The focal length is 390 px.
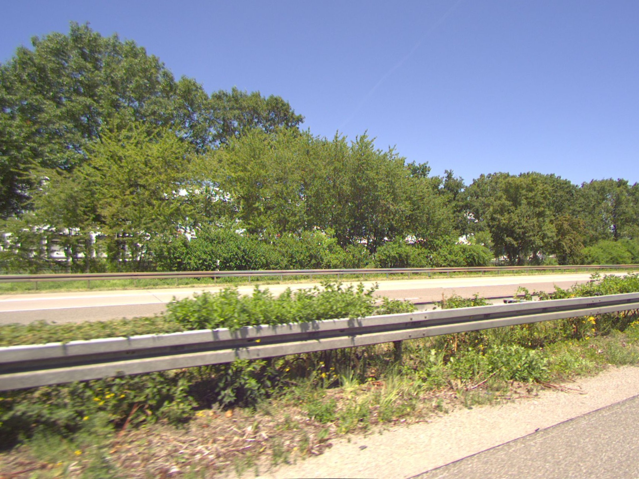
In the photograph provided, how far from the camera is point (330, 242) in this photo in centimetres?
3302

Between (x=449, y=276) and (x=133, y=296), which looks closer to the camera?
(x=133, y=296)

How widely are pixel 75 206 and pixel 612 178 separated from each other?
89.5m

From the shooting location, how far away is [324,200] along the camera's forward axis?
3734 centimetres

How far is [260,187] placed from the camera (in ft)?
93.1

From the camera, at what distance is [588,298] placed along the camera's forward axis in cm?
641

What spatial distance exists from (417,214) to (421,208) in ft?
11.3

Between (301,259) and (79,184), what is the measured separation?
1502 centimetres

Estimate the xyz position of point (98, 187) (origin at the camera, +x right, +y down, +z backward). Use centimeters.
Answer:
(-1531, -344, -2783)

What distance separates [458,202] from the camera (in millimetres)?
48219

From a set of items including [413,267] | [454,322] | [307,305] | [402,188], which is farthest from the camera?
[402,188]

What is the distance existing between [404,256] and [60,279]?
23.5 m

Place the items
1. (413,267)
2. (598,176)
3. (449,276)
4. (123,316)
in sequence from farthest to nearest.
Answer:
(598,176)
(413,267)
(449,276)
(123,316)

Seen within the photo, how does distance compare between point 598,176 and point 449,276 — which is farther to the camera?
point 598,176

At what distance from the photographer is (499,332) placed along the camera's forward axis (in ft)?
19.1

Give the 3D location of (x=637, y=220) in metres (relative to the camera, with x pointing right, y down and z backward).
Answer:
(62.54, -3.61, -75.31)

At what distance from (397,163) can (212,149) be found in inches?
613

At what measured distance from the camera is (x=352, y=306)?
4135 millimetres

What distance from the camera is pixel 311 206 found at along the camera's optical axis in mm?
32410

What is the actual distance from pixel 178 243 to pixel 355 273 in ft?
39.7

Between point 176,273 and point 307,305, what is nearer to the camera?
point 307,305

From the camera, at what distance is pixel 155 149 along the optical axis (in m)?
25.6

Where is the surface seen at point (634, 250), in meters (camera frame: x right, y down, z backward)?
(41.74, 1.36, -50.70)
